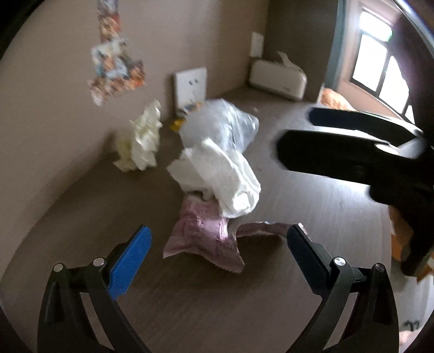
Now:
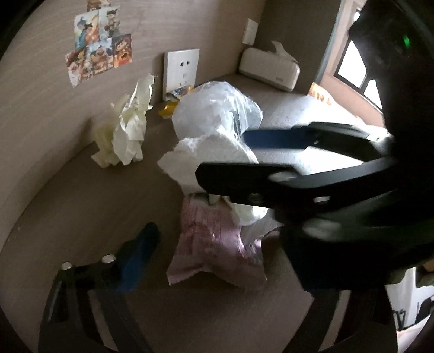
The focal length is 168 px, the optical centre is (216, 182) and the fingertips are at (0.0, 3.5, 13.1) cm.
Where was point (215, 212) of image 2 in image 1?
[205, 206]
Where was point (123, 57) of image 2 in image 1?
[137, 81]
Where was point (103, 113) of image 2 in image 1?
[123, 127]
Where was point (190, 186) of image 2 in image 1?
[189, 186]
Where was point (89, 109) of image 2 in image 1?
[111, 124]
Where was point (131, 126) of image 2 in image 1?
[146, 139]
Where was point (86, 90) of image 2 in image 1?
[108, 109]
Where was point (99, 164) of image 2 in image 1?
[120, 169]
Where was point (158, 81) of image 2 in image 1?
[170, 99]
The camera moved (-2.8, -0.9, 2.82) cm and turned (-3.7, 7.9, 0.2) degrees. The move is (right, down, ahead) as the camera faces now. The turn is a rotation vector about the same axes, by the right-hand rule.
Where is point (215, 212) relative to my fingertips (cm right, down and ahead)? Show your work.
Match in image 1: (205, 206)
Lens distortion: small
Corrected for the turn = (205, 206) rotated by (3.7, -7.9, -0.2) degrees = (182, 195)
Disparity in x = 182 - 215 = -33 px
Pixels from centre = 182 - 216 = -34 px
Depth = (focal length * move right - pixels from centre * move ahead) / disparity = (168 * (-2.8) - (-34) * 2.82) / (-33) = (-470.4 - (-95.88)) / (-33) = -374.52 / (-33) = 11.3 cm
Right of the camera = (x - centre x) * depth / focal length = (215 - 216) * 11.3 / 168 = -0.1 cm
Down from the camera = (y - centre y) * depth / focal length = (212 - 182) * 11.3 / 168 = 2.0 cm
From the fingertips = (right, down, depth) - fingertips = (-0.1, 2.0, 11.3) - (0.0, 3.5, 13.1) = (-0.1, -1.5, -1.8) cm
Between the fingers? maybe
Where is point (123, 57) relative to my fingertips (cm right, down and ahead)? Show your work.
Match in image 1: (137, 81)
Lens distortion: too large to triangulate
Estimated depth ~ 13.4 cm
Right of the camera ~ -11.0 cm
Down from the camera ~ -14.7 cm
From the fingertips = (right, down, depth) - fingertips = (-11.0, -14.7, 13.4) - (0.0, 3.5, 13.1) = (-11.0, -18.2, 0.3) cm
Between the fingers? no
